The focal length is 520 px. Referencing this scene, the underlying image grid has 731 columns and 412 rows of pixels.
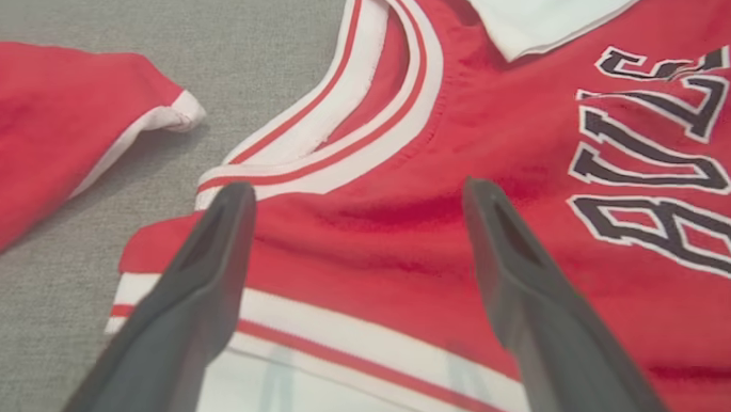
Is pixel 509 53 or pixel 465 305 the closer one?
pixel 465 305

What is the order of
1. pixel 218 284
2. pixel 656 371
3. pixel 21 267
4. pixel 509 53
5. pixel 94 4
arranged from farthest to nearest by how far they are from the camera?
1. pixel 94 4
2. pixel 509 53
3. pixel 21 267
4. pixel 656 371
5. pixel 218 284

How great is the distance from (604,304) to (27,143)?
19.4 centimetres

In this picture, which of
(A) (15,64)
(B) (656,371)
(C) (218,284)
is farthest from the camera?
(A) (15,64)

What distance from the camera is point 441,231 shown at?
0.164 meters

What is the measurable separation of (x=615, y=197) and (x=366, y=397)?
0.108 metres

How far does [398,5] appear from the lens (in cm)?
23.9

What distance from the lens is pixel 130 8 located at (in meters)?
0.291

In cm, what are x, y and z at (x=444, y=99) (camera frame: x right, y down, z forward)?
(3.3, -4.4, 21.4)

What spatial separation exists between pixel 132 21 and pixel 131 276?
0.184 meters

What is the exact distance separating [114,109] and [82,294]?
0.064m

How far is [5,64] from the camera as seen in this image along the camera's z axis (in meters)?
0.194

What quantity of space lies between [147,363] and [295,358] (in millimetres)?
84

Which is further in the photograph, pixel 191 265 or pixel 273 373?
pixel 273 373

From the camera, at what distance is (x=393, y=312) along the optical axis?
0.152 metres

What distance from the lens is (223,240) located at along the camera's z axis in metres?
0.088

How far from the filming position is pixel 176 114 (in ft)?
0.628

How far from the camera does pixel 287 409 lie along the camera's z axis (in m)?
0.144

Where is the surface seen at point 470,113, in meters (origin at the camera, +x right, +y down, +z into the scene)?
(0.043, -0.037, 0.210)

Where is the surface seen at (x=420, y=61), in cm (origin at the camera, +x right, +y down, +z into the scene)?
(2.4, -6.2, 22.2)

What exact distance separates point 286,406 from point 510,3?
203 mm

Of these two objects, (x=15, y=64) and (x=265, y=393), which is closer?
(x=265, y=393)

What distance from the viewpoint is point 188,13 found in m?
0.285
